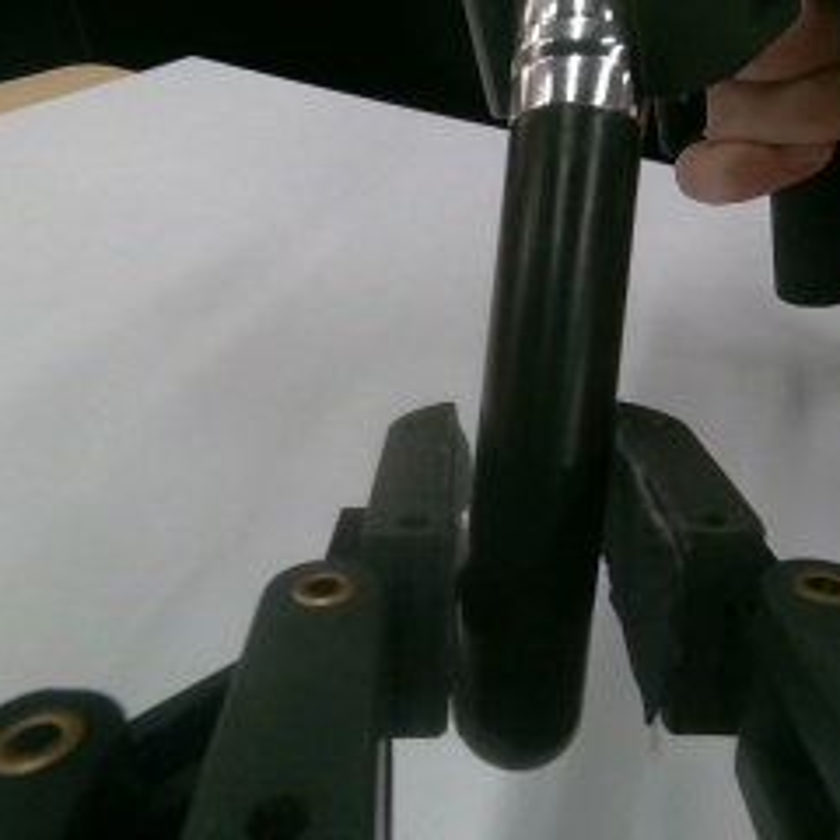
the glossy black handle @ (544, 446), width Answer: ~0.6 inches
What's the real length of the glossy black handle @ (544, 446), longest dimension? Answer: ~2.9 inches
